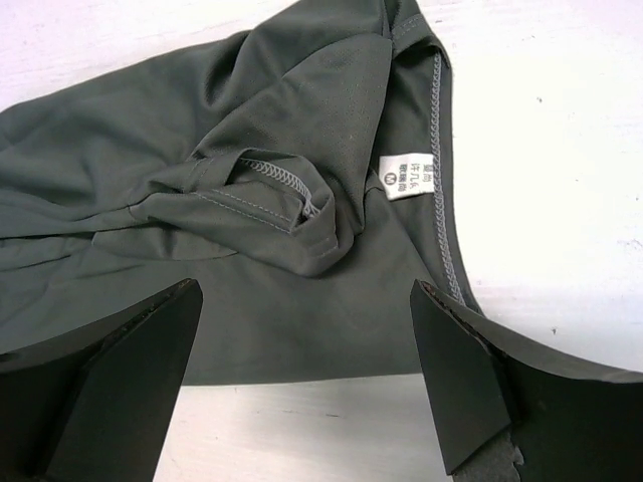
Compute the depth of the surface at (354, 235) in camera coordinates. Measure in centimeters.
20.9
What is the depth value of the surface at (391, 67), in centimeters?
21.0
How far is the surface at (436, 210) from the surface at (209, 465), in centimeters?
20.6
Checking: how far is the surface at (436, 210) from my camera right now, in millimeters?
206
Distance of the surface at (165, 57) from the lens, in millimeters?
249
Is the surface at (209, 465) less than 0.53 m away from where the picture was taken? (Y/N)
Y.
